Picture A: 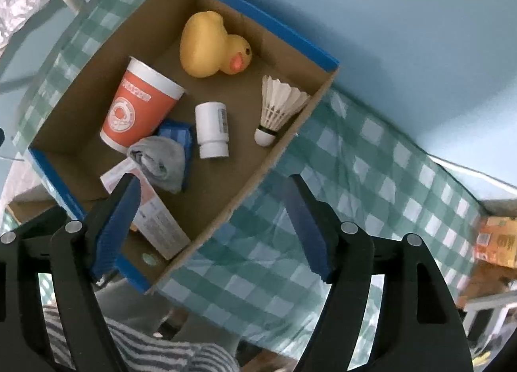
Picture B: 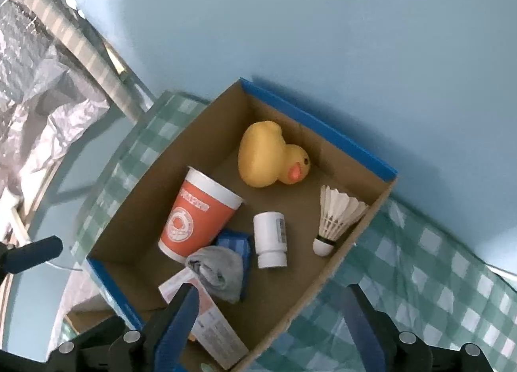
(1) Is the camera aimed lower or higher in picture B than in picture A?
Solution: Higher.
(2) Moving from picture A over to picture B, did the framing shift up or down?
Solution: Up.
